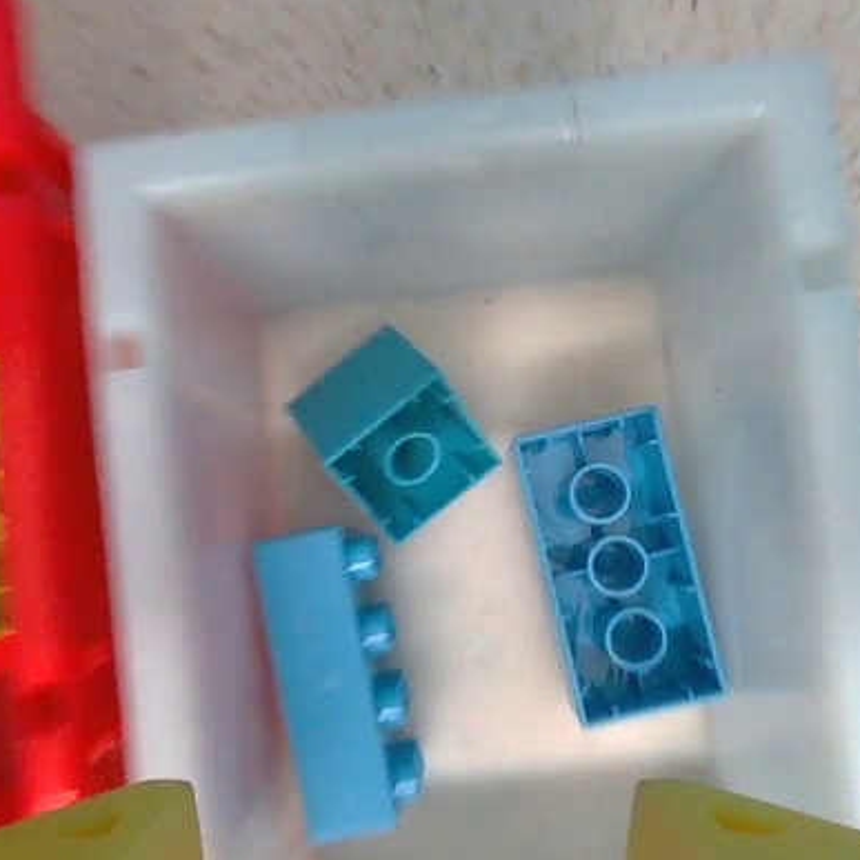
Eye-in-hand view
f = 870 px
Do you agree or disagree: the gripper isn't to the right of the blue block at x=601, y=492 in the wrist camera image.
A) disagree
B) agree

B

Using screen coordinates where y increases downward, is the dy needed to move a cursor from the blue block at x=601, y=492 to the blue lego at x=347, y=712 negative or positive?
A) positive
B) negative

A

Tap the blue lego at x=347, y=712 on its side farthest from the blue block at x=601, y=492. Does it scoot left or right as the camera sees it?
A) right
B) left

A

